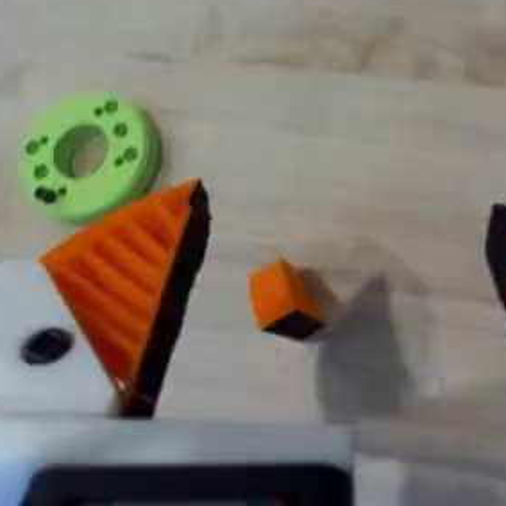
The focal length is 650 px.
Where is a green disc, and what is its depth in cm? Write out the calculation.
Position in the image: (79, 186)
Endpoints: (23, 187), (151, 123)
Size in pixels = √((151 - 23)² + (187 - 123)²) = 143 px
Real size ≈ 9.0 cm
Depth = focal length × real size / size in pixels = 650 × 9.0 / 143 = 40.9 cm
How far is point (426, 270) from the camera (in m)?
0.377
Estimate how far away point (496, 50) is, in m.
0.416
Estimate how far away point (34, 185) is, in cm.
41.2
